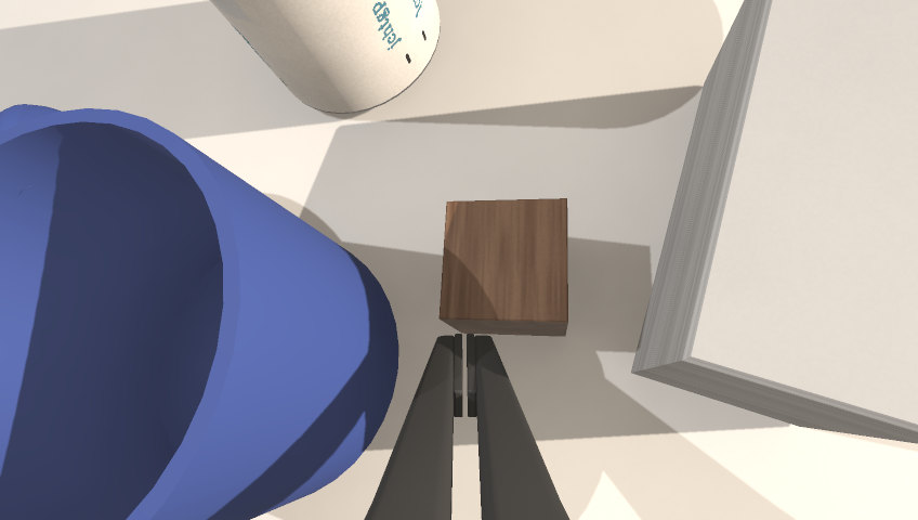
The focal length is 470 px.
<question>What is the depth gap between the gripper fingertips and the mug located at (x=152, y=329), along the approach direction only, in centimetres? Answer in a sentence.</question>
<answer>Measured along the approach axis, the fingertips are short of the mug located at (x=152, y=329) by 3.5 cm.</answer>
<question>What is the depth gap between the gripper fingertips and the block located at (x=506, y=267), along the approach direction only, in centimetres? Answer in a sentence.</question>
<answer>Measured along the approach axis, the fingertips are short of the block located at (x=506, y=267) by 0.8 cm.</answer>
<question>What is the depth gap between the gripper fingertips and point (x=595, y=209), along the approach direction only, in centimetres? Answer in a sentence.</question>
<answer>Measured along the approach axis, the fingertips are short of point (x=595, y=209) by 4.4 cm.</answer>
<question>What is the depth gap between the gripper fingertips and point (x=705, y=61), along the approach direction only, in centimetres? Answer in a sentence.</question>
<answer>Measured along the approach axis, the fingertips are short of point (x=705, y=61) by 7.0 cm.</answer>
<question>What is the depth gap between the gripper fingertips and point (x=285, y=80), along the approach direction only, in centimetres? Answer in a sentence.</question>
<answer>Measured along the approach axis, the fingertips are short of point (x=285, y=80) by 7.6 cm.</answer>
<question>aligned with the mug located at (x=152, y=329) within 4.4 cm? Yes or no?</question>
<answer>no</answer>
